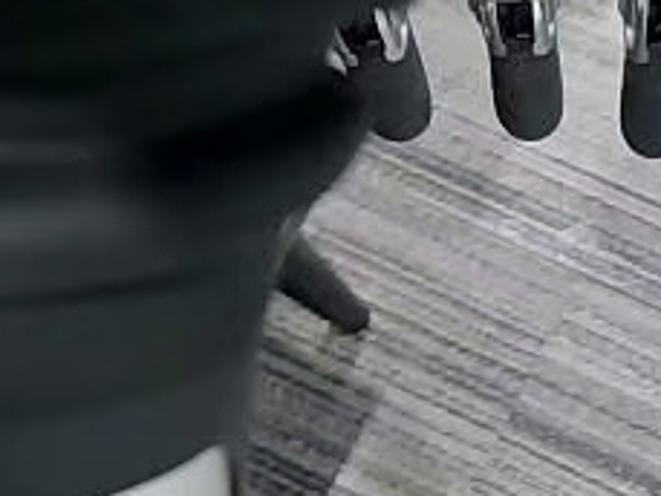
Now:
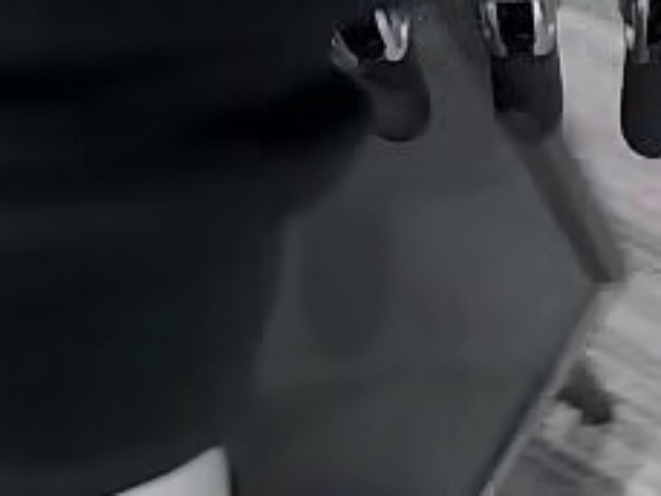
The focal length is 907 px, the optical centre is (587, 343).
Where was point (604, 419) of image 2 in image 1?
[359, 328]
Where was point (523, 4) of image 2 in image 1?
on the gripper
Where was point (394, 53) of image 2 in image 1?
on the gripper
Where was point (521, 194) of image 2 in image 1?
hidden
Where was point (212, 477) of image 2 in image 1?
on the gripper
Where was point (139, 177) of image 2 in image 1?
on the gripper
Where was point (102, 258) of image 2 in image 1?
on the gripper
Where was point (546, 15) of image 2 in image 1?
on the gripper
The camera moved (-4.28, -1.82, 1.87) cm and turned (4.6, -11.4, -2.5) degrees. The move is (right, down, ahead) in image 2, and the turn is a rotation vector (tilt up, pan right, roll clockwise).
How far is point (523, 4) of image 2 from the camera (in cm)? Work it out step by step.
Match in image 1: it moves with the camera, so can't triangulate
Depth by eye: about 15.9 cm
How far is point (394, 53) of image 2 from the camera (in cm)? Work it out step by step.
Match in image 1: it moves with the camera, so can't triangulate
Depth by eye: about 15.2 cm
